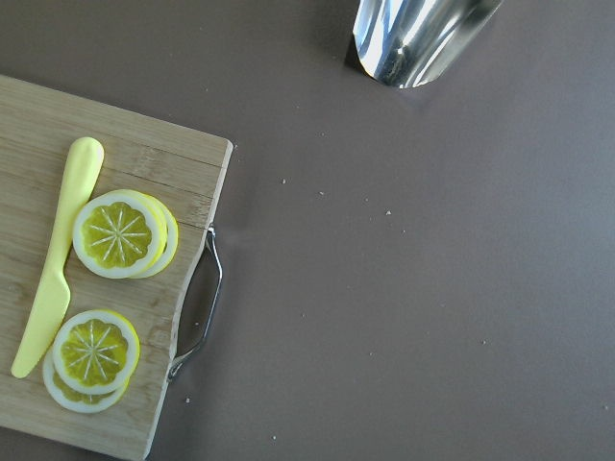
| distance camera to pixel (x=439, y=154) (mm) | 332 |
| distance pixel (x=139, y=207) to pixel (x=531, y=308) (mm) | 295 |
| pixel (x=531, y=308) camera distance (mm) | 338 |
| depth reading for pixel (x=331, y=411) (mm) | 336 |
